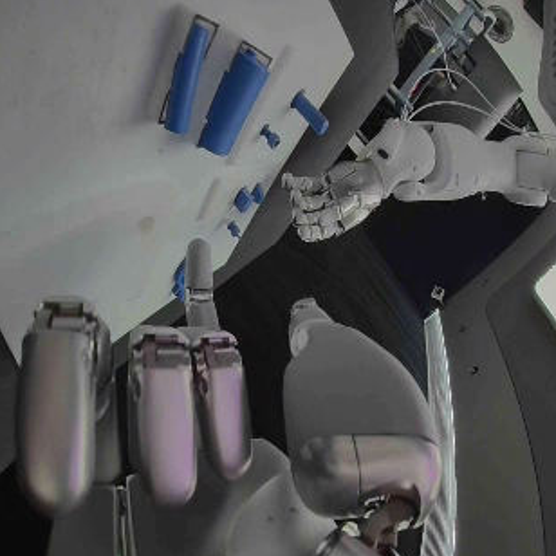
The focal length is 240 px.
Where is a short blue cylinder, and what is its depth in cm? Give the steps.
Pixel: (246, 78)
Edge pixels: (208, 150), (255, 57)
Apparent size = √((255 - 208)² + (150 - 57)²) = 104 px
Physical size ≈ 6.0 cm
Depth = focal length × physical size / apparent size = 240 × 6.0 / 104 = 13.8 cm
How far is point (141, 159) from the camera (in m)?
0.148
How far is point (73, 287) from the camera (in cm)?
16.8
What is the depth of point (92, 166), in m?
0.119
